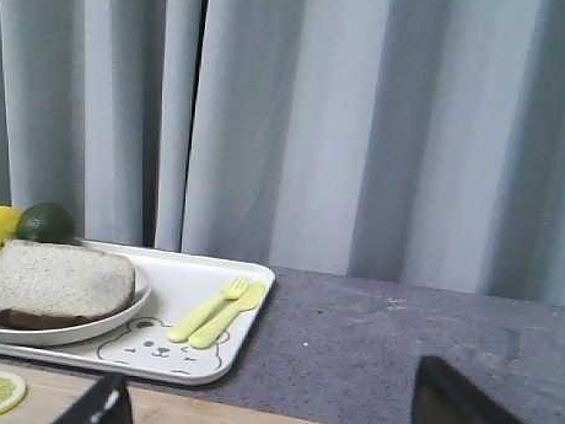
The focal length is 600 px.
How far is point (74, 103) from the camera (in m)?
0.816
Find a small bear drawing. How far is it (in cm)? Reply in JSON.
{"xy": [141, 347], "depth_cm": 56.5}
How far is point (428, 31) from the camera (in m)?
0.692
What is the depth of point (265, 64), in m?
0.740
